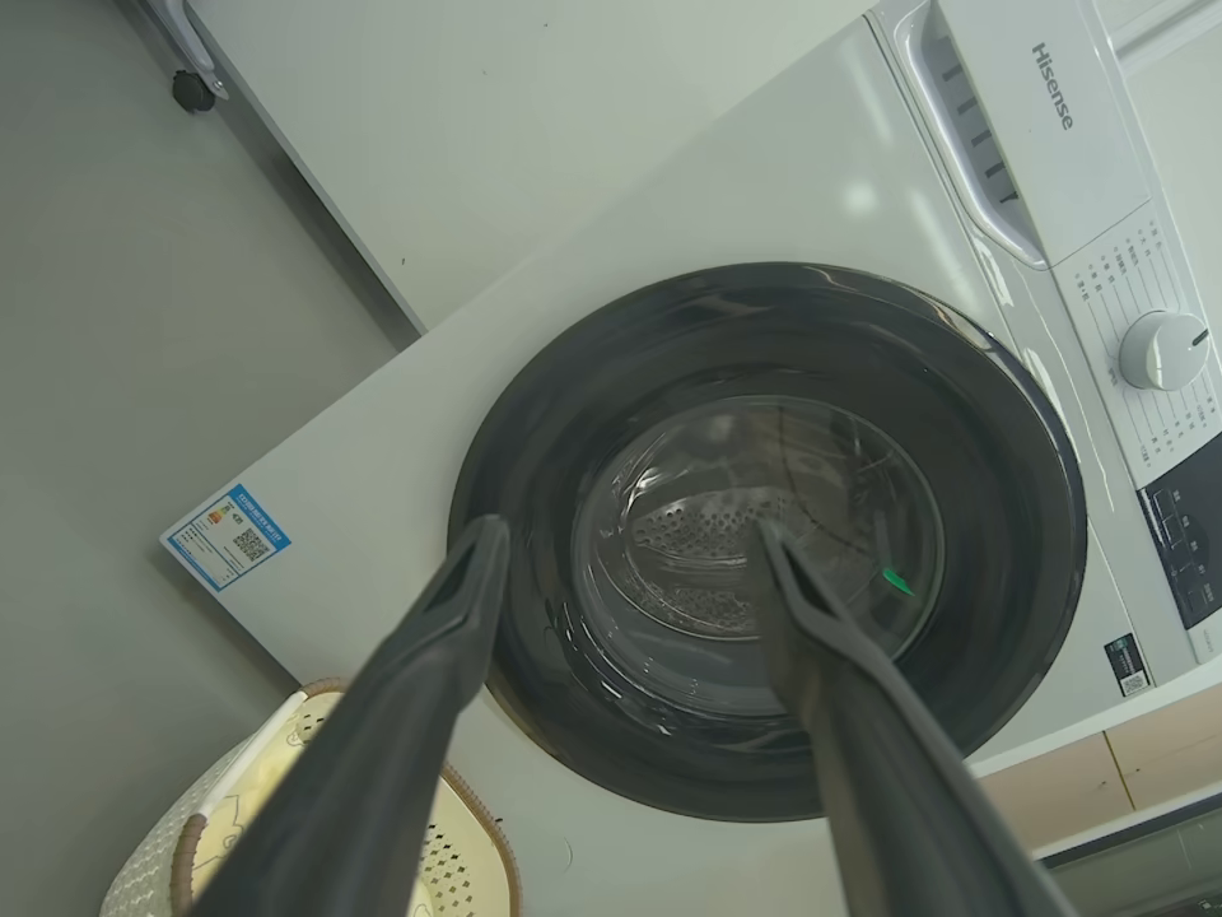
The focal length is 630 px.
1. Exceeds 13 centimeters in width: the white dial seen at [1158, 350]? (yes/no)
no
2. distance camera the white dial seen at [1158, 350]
0.423 meters
